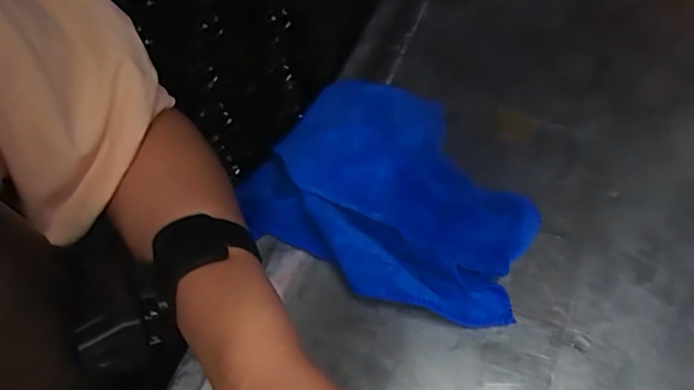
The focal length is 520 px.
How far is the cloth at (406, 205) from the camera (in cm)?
38.4
